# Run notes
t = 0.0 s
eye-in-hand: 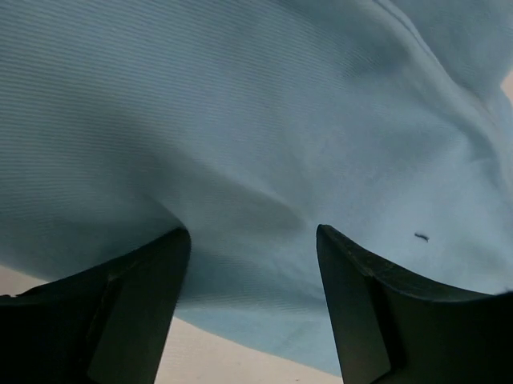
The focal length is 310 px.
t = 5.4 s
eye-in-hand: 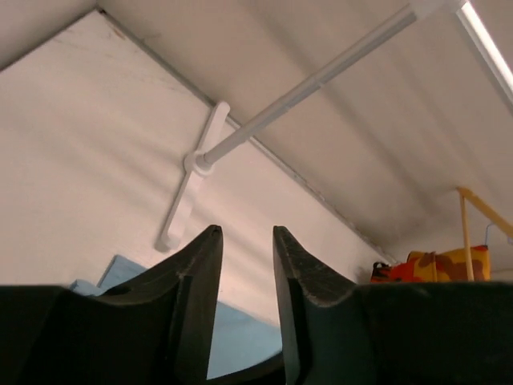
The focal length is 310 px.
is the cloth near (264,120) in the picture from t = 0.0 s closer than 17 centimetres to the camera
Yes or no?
Yes
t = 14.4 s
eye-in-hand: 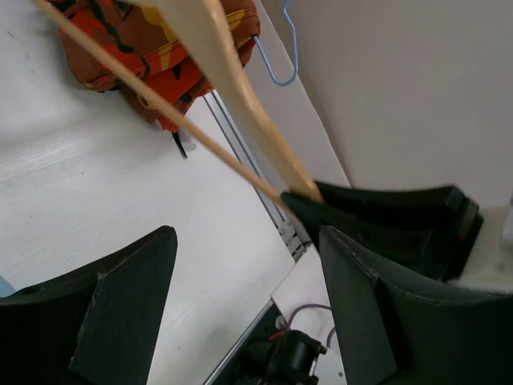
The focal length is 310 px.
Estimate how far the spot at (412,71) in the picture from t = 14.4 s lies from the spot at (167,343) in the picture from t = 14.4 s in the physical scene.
61.3 centimetres
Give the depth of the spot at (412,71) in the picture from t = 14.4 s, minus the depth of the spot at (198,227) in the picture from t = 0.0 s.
40.8 centimetres
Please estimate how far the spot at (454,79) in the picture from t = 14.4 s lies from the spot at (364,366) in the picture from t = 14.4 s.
59.0 centimetres
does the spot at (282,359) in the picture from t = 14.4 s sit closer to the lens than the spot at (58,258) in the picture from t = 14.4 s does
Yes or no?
No
